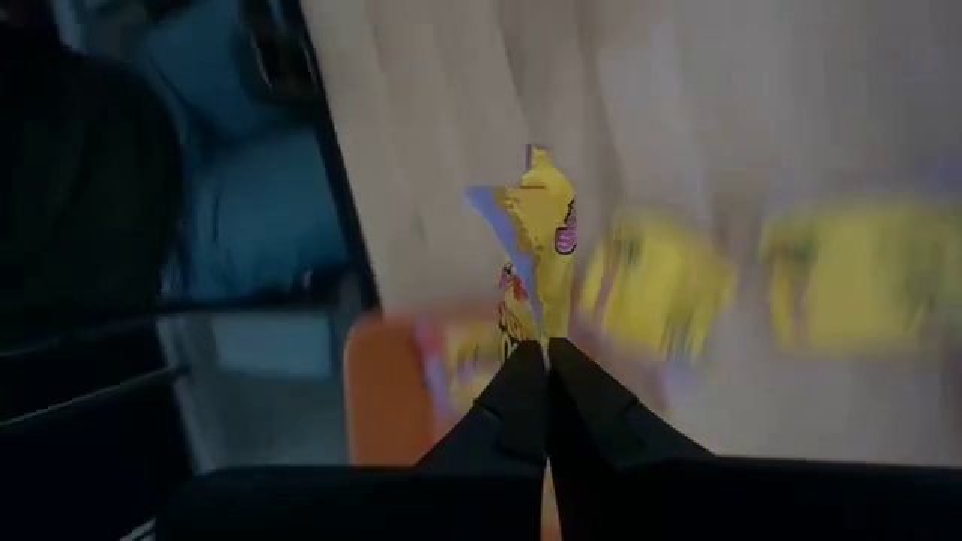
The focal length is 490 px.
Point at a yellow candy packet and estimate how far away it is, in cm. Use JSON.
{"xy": [656, 293], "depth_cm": 26.8}
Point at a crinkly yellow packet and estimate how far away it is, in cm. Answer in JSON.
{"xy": [526, 209], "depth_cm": 12.0}
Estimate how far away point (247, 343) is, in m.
0.762
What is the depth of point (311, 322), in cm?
68.9
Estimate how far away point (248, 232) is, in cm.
68.3
